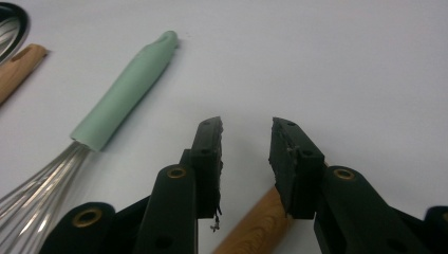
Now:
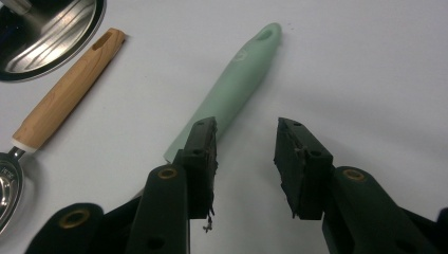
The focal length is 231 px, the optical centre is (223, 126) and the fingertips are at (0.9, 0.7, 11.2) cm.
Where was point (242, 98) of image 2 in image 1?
[144, 88]
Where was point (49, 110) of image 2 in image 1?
out of view
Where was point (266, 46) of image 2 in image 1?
[162, 46]
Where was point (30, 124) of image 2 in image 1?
out of view
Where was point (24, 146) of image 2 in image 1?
out of view
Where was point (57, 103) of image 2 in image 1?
out of view
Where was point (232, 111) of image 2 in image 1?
[132, 103]
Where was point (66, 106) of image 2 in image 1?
out of view
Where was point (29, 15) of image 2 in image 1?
out of view
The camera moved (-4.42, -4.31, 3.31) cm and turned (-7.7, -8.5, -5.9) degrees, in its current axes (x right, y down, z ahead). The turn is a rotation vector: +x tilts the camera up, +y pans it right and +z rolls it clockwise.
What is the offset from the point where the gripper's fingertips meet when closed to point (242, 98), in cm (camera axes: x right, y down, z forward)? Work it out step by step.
Same point in image 1: (144, 88)
Lens distortion: small
Without the rotation = (144, 88) rotated by (7.7, 8.5, 5.9) degrees = (185, 51)
Disparity in x = 185 - 242 = -57 px
Pixels from centre = 185 - 223 = -38 px
Depth = (focal length · move right - pixels from centre · move ahead) / disparity = (231 · (-4.42) - (-38) · 3.31) / (-57) = (-1021.02 - (-125.78)) / (-57) = -895.24 / (-57) = 15.7 cm
Right of the camera = (x - centre x) · depth / focal length = (242 - 223) · 15.7 / 231 = 1.3 cm
Down from the camera = (y - centre y) · depth / focal length = (98 - 126) · 15.7 / 231 = -1.9 cm
From the fingertips = (right, down, depth) - fingertips = (1.3, -1.9, 15.7) - (0.9, 0.7, 11.2) = (0.4, -2.6, 4.5) cm
If I closed now, would that point be between the fingertips? no
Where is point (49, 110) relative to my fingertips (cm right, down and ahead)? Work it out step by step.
Same point in image 1: out of view, so can't triangulate
Depth ≈ 17.4 cm
Right of the camera ≈ -13.3 cm
Down from the camera ≈ -1.2 cm
From the fingertips = (right, down, depth) - fingertips = (-13.3, -1.2, 17.4) - (0.9, 0.7, 11.2) = (-14.2, -1.9, 6.2) cm
If I closed now, would that point be between the fingertips? no
